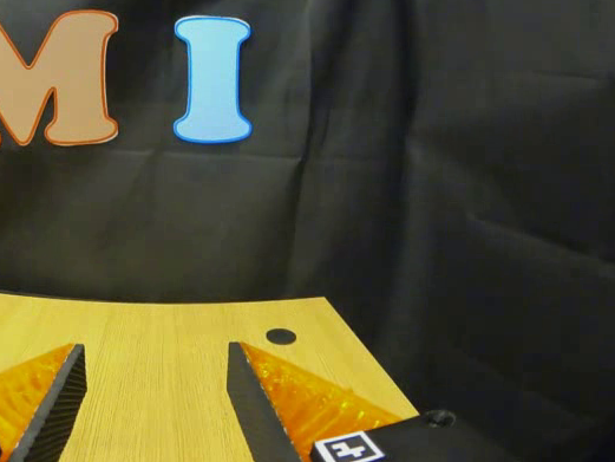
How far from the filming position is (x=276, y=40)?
70.2cm

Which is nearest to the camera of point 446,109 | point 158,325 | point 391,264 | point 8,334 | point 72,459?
point 72,459

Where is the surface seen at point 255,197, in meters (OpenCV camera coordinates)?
(-0.105, -0.077, 0.788)

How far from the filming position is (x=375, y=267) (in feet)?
3.244

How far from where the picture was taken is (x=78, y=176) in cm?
62.2

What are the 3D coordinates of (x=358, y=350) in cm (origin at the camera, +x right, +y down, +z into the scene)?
(10.9, 24.0, 68.6)

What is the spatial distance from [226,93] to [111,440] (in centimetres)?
68.0

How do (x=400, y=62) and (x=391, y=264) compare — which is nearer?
(x=400, y=62)

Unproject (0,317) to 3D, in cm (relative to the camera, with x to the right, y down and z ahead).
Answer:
(-53.8, 19.6, 52.9)

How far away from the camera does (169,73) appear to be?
63.3 centimetres

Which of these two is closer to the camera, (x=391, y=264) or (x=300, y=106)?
(x=300, y=106)

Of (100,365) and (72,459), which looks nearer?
(72,459)

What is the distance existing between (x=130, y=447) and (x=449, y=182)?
0.816 m

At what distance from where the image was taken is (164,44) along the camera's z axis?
2.002ft

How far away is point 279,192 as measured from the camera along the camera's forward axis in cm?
80.5

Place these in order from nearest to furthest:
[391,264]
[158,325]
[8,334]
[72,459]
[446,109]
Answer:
[72,459] < [8,334] < [158,325] < [446,109] < [391,264]

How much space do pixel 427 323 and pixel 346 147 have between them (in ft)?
1.680

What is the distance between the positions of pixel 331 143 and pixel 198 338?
1.684ft

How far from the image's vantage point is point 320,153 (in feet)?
2.673

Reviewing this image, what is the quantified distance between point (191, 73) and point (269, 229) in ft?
1.288

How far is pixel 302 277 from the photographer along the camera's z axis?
2.973ft

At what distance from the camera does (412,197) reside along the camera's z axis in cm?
91.0

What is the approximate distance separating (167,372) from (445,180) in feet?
2.344
